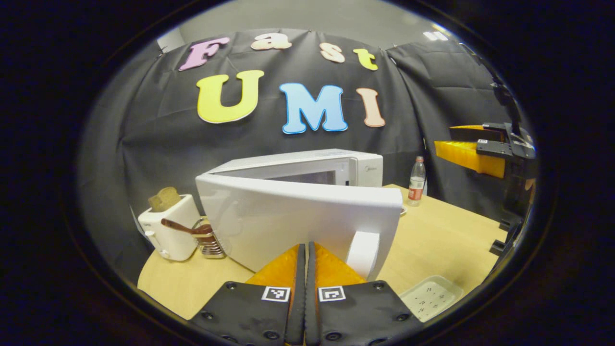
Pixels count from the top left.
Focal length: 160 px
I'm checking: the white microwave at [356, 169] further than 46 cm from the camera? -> no
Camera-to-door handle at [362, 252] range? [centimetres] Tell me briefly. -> 9.7 cm.
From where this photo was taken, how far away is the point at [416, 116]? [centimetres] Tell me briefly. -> About 90.1 cm.
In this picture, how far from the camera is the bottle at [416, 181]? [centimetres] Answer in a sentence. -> I'd estimate 52.7 cm.
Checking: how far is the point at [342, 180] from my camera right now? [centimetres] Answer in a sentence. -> That's 37.5 cm.
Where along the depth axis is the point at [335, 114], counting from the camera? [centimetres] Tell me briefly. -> Close to 76.2 cm.
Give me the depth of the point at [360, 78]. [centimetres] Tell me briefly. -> Depth: 81.3 cm.
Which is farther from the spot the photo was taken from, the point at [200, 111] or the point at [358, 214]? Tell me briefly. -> Farther: the point at [200, 111]
